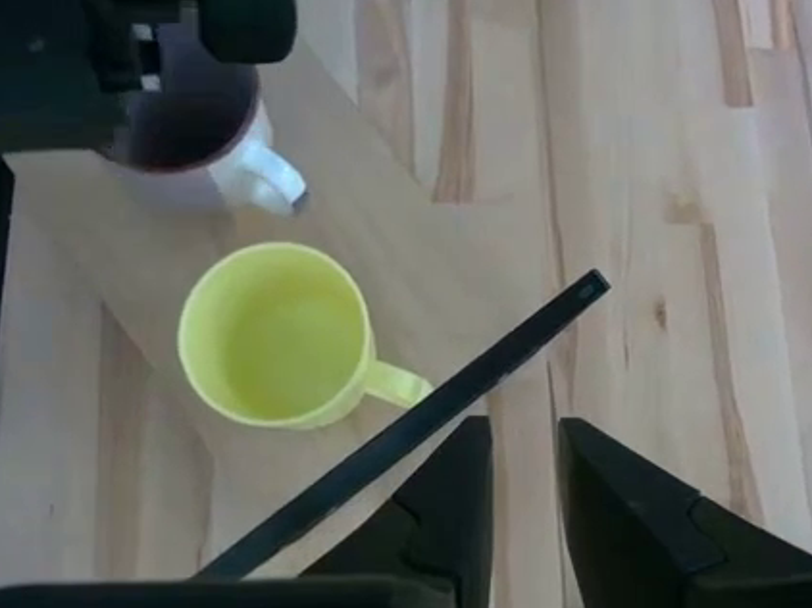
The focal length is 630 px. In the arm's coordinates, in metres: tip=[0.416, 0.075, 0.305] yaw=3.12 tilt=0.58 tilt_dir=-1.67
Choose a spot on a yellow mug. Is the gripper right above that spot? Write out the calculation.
Yellow mug: at (283, 368)
Spot straight below the gripper: (475, 469)
Error right in the image: about -0.113 m
Error up in the image: about 0.056 m
Image right, in the arm's axes = (cos(yaw), sin(yaw)) = (cos(3.12), sin(3.12)) = (-1.000, 0.022)
Image up, in the arm's axes = (-sin(yaw), cos(yaw)) = (-0.022, -1.000)
Move = error right * image right + error up * image up = -0.113 * (-1.000, 0.022) + 0.056 * (-0.022, -1.000) = (0.112, -0.058) m
Target = tip + move = (0.416, 0.075) + (0.112, -0.058) = (0.528, 0.017) m
Distance to move = sqrt(0.112^2 + (-0.058)^2) = 0.126 m
Lined up (within 0.02 m)? 0.126 >= 0.02, so no
